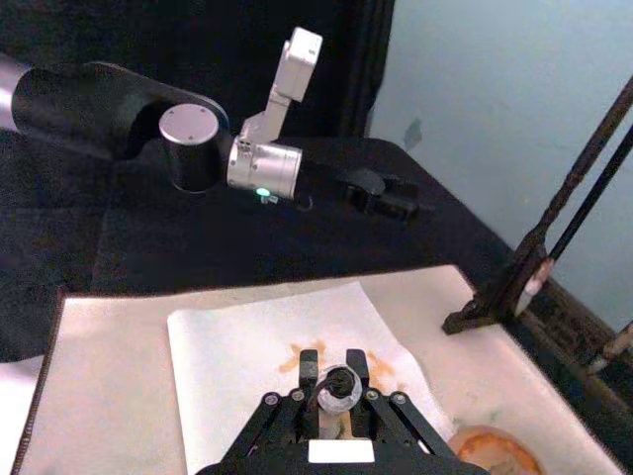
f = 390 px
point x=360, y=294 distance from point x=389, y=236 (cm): 14.8
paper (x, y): x=237, y=347
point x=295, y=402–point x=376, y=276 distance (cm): 38.6
